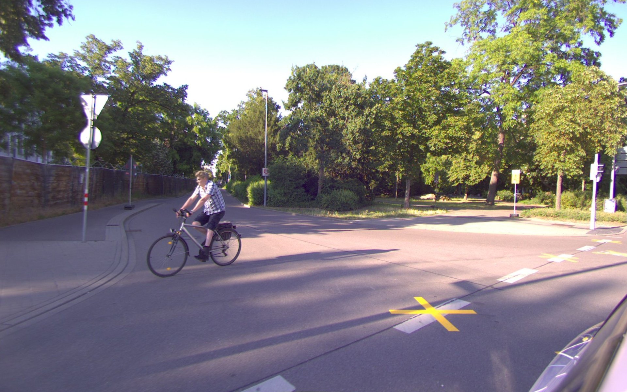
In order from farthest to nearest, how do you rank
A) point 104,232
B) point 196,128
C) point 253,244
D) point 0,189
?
point 196,128
point 0,189
point 104,232
point 253,244

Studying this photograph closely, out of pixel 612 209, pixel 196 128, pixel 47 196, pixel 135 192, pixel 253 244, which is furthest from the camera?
pixel 196 128

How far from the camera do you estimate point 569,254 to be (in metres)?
7.92

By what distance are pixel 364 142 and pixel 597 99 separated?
1618cm

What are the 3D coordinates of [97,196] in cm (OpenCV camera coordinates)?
(-1255, 26, 1923)

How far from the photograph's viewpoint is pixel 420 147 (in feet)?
80.2

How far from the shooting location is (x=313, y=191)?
2455 cm

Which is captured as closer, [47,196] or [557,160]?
[47,196]

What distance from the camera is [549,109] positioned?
64.4ft

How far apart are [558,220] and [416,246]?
14391 millimetres

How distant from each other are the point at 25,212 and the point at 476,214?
22374 millimetres

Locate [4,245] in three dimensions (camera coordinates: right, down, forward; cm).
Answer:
(-694, 116, 737)

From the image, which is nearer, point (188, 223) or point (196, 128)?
point (188, 223)

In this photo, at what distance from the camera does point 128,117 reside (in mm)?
26323

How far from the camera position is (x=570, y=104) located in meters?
19.8

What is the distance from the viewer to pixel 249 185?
26.8 metres

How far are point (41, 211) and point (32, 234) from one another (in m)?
5.06

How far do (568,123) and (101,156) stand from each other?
32.5 meters

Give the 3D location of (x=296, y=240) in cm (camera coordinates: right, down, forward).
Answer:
(-36, 132, 913)

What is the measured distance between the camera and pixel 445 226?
14.0m

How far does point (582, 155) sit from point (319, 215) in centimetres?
2066

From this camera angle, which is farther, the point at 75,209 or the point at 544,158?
the point at 544,158

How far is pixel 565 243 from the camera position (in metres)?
9.87
